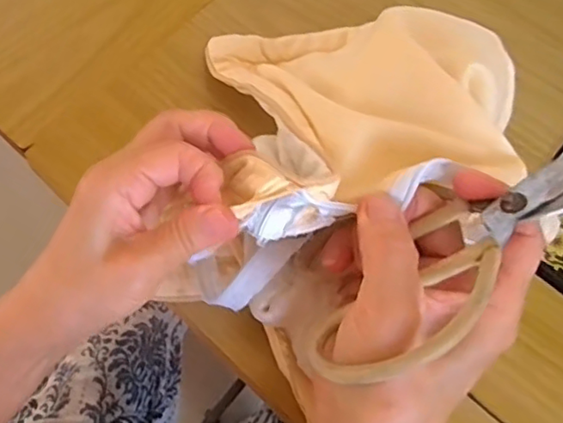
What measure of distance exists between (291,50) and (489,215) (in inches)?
7.96

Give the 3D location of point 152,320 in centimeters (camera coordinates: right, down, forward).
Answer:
(-14.1, 11.7, 61.8)

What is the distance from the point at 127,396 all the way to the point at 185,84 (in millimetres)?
332

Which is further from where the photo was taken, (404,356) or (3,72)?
(3,72)

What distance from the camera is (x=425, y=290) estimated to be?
0.809 feet

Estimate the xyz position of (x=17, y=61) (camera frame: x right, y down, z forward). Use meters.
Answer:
(-0.195, -0.110, 0.384)

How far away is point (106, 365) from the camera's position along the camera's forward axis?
0.562m

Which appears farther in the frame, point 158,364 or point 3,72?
point 158,364

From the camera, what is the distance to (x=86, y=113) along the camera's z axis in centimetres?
37.2

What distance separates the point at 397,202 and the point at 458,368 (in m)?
0.067

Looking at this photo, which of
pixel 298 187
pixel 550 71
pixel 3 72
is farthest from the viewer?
pixel 550 71

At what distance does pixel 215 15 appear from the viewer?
421 millimetres

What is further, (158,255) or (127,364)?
(127,364)

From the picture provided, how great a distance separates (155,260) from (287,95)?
0.125m

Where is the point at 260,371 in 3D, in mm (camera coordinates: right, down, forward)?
(-14, 86, 327)

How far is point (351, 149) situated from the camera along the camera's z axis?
0.913 ft

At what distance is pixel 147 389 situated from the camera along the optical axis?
1.934 ft

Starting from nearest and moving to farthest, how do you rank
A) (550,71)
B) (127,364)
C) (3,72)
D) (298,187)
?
(298,187), (3,72), (550,71), (127,364)

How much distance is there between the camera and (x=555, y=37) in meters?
0.476

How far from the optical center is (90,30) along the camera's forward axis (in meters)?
0.402

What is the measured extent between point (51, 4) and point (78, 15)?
26mm

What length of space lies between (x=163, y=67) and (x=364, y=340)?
248 millimetres

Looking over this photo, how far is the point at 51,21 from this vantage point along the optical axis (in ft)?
1.314
